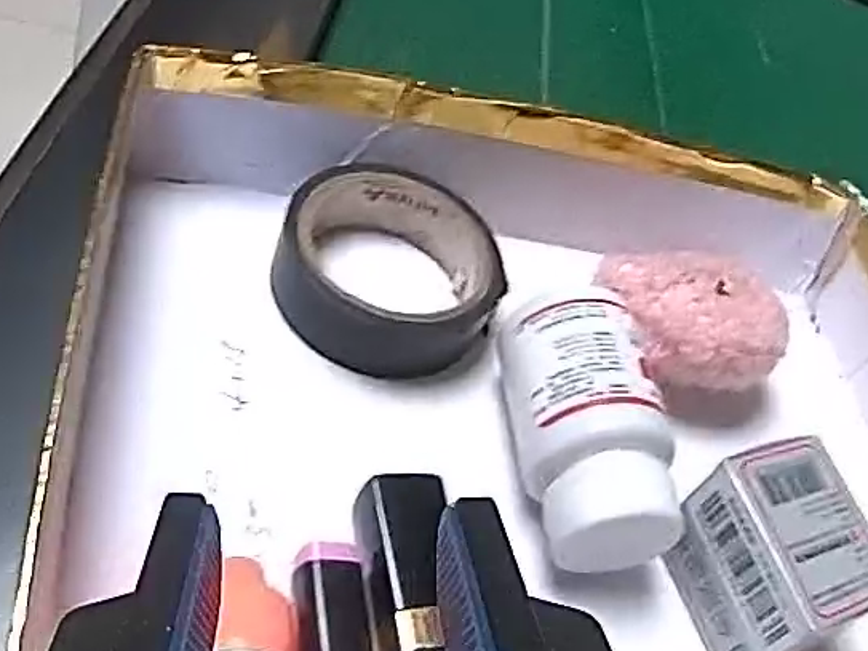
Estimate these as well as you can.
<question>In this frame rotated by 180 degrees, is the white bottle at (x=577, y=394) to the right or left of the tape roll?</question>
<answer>left</answer>
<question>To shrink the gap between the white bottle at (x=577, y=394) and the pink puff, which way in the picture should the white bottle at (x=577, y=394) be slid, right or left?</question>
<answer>right</answer>
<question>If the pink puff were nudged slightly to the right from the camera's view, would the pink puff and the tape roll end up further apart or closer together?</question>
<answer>further apart</answer>
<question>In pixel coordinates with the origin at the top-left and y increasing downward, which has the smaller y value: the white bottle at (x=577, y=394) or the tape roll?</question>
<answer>the tape roll</answer>
